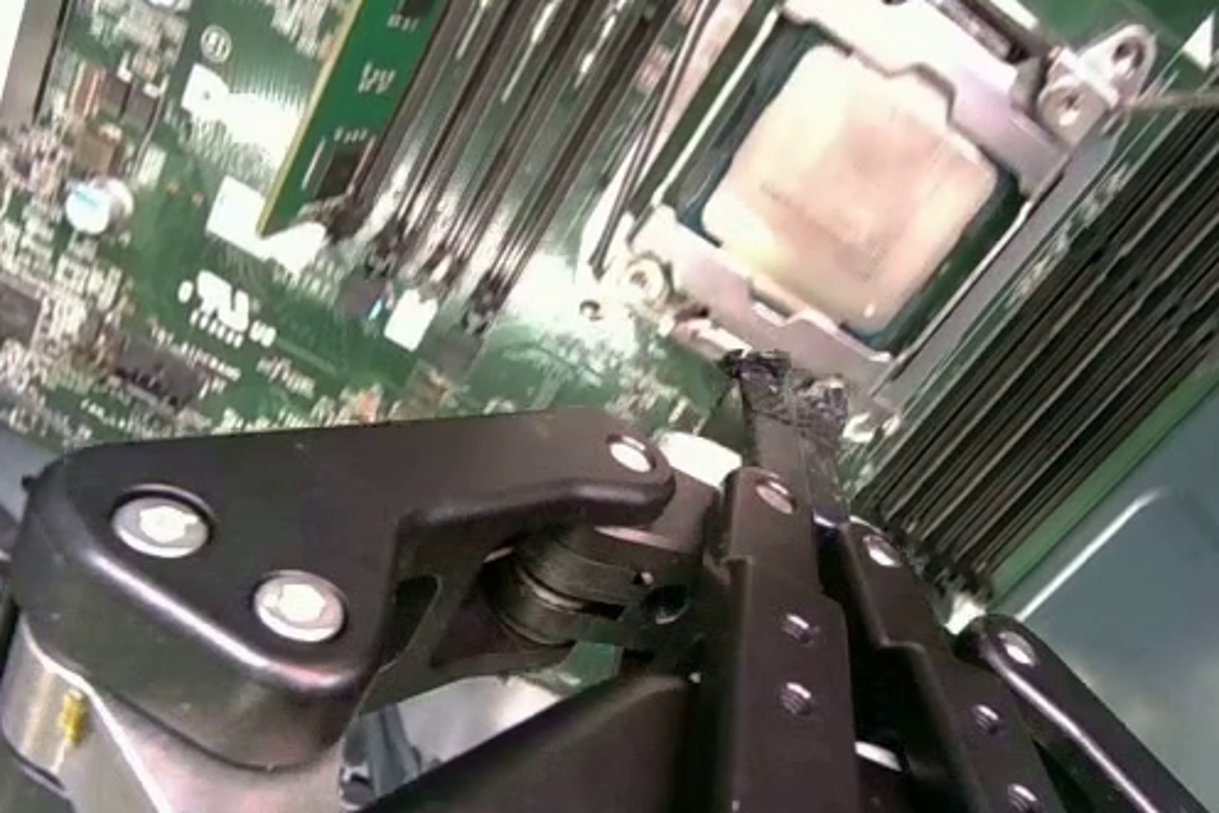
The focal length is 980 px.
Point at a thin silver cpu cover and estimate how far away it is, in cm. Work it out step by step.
Position in the image: (854, 187)
Edges: (778, 290), (928, 83)
Span in the image = √((928 − 778)² + (290 − 83)²) = 256 px
Actual span ≈ 4.5 cm
Depth = focal length × actual span / span in the image = 980 × 4.5 / 256 = 17.2 cm
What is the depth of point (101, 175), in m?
0.186
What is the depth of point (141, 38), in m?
0.174
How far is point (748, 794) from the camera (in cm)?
6.9
